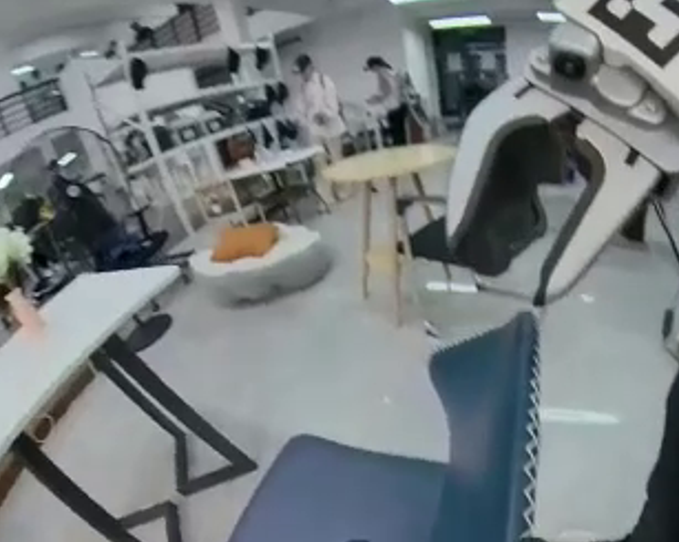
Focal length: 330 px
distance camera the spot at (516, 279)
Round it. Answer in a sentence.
I'd say 178 centimeters.
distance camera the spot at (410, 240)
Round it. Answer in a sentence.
I'd say 139 centimeters.
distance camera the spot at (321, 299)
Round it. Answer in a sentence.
I'd say 209 centimeters.
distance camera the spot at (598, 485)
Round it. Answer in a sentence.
I'd say 66 centimeters.
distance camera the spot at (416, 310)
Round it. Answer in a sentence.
I'd say 173 centimeters.
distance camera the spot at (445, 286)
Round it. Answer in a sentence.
I'd say 186 centimeters.
